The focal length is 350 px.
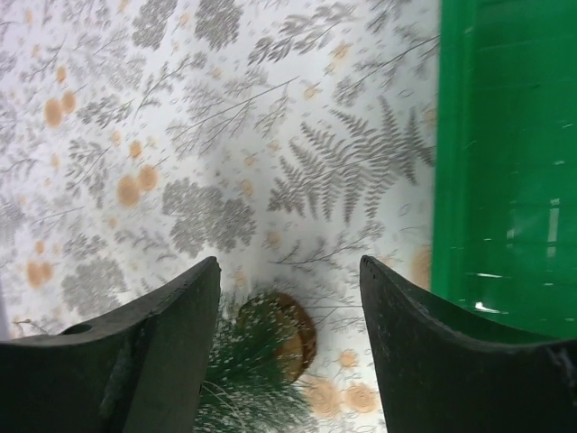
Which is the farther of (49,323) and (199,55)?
(49,323)

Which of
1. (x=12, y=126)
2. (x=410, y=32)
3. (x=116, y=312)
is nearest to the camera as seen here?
(x=116, y=312)

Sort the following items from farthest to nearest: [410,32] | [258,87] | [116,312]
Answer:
[258,87] → [410,32] → [116,312]

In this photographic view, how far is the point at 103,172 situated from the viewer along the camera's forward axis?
0.457 meters

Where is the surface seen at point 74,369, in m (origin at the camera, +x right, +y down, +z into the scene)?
(-0.031, 0.021, 0.050)

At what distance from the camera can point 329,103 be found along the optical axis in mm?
306

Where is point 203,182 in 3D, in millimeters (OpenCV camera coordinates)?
(-96, -41, 382)

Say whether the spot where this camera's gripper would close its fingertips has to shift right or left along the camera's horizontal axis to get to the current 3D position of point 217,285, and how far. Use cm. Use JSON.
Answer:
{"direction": "left", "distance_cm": 2.8}

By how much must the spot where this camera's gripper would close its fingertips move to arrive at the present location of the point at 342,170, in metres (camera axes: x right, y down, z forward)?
(0.045, -0.063, 0.159)

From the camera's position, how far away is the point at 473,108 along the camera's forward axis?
25.5cm

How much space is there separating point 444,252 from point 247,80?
0.784 feet

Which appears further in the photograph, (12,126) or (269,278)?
(12,126)

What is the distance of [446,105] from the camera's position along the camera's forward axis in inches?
9.86

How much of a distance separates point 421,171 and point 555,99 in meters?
0.096

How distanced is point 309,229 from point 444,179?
14.0 centimetres

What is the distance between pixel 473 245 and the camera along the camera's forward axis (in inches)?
10.46

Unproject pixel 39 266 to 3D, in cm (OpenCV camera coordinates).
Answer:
(-40.4, 7.4, 55.8)

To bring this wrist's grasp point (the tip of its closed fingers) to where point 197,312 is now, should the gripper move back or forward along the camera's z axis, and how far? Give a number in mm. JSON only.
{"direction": "back", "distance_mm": 38}

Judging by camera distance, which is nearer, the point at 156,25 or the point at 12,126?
the point at 156,25

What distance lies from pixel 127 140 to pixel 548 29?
0.420 m

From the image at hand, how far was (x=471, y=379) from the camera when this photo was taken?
2.22 inches

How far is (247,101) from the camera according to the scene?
0.344m

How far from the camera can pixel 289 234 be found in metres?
0.340

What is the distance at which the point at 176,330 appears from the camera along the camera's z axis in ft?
0.300

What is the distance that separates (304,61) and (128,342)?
29.8 cm

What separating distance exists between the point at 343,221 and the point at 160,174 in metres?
0.227

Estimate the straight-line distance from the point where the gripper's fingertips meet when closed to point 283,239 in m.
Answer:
0.196
